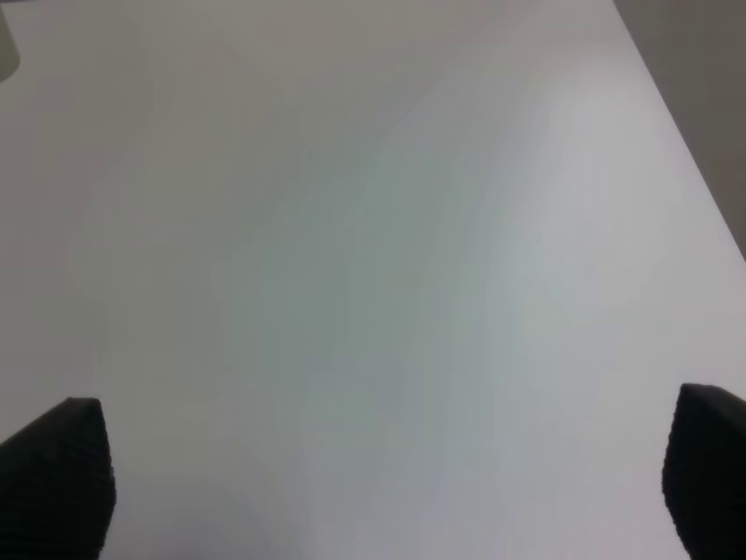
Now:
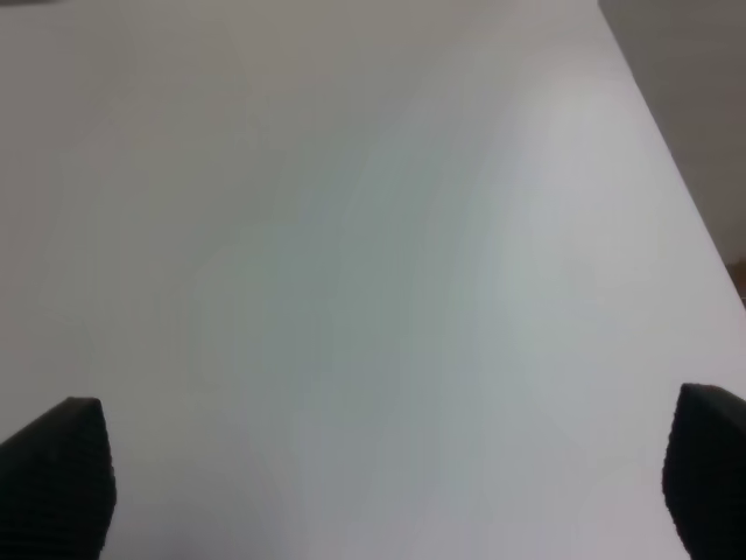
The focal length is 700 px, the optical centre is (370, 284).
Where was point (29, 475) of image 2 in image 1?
on the gripper
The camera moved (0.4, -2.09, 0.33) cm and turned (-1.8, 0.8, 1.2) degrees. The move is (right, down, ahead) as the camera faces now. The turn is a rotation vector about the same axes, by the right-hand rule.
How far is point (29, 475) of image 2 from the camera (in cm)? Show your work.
Same point in image 1: it moves with the camera, so can't triangulate
Estimated depth ≈ 9.2 cm
